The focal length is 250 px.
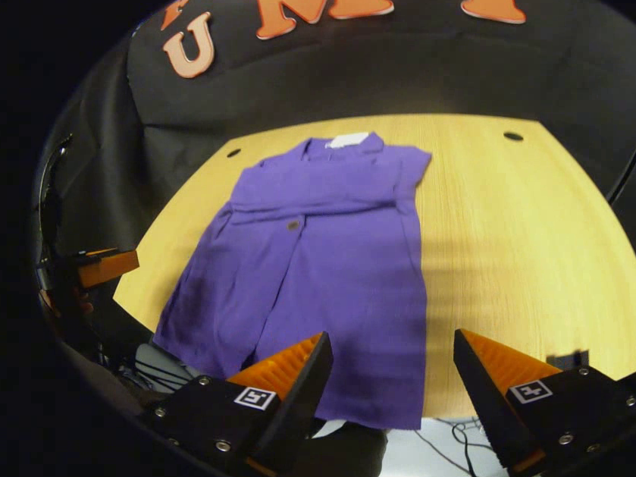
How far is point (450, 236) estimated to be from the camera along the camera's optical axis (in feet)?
0.940

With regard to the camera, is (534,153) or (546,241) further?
(534,153)

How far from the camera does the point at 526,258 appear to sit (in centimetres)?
22.2

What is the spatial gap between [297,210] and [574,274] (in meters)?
0.412

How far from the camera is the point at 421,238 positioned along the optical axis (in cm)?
29.9

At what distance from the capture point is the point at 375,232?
0.322 meters

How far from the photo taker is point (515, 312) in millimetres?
191

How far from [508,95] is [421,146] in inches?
13.51

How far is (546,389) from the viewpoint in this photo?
41mm

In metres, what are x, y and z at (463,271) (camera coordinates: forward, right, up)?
(0.248, 0.168, -0.045)

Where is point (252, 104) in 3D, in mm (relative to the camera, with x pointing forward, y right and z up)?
(666, -246, 479)

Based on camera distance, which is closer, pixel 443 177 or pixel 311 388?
pixel 311 388

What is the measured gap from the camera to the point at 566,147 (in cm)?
40.5

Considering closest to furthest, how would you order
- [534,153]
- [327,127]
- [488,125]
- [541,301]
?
[541,301] → [534,153] → [488,125] → [327,127]

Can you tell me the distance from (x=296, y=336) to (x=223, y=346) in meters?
0.099

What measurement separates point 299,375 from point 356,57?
68.0 centimetres

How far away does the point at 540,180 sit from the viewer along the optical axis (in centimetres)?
29.1

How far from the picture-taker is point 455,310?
223mm

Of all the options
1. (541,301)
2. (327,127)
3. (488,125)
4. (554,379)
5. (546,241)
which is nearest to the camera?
(554,379)

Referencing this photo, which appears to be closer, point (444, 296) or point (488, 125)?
point (444, 296)

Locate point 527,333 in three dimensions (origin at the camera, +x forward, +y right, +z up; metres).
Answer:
(0.169, 0.212, -0.120)

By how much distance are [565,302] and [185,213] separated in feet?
2.476

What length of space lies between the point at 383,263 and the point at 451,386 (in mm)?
180
